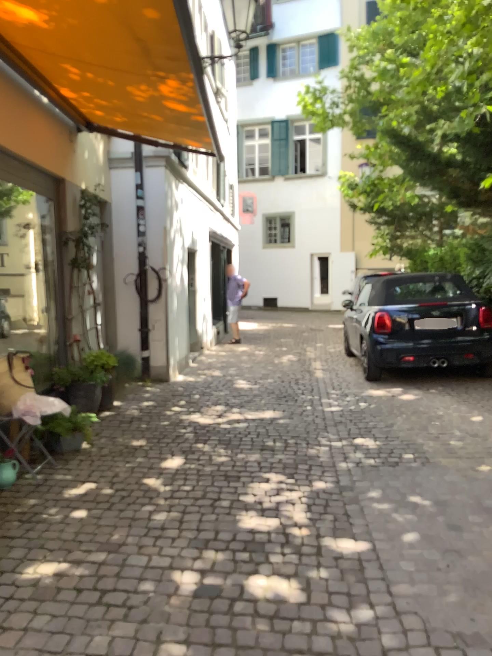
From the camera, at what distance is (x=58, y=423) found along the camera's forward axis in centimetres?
424

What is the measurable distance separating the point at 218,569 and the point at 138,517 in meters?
0.73

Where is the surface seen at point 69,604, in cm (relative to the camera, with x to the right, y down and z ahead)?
(-75, 117, 227)

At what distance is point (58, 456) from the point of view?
4.07m

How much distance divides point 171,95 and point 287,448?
2855 millimetres

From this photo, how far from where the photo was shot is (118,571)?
2.53m

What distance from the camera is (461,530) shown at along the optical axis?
9.63ft

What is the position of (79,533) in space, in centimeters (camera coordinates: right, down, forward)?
(-90, 112, 291)

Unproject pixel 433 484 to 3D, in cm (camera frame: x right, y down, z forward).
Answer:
(124, 106, 359)

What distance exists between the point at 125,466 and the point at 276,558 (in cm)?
162

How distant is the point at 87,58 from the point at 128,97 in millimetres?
703

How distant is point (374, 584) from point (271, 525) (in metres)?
0.73

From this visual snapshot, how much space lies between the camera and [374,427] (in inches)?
193

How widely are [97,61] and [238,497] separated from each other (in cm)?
300

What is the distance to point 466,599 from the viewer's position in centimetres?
232

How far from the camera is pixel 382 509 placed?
3225mm

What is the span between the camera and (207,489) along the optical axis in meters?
3.51

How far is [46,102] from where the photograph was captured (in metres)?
4.81
